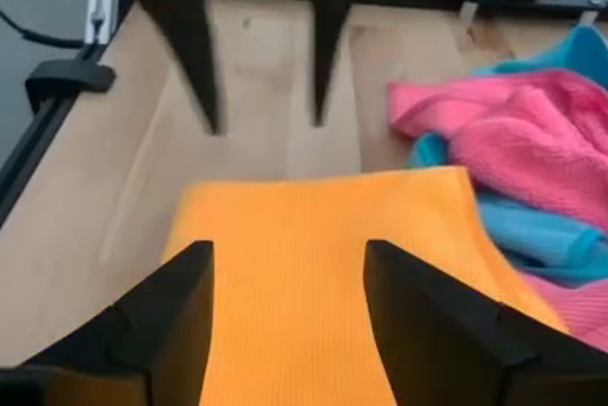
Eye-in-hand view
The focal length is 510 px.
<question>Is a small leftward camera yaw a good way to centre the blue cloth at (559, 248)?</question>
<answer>no</answer>
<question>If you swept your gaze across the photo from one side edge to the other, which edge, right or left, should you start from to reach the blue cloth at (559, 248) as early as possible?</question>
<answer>right</answer>
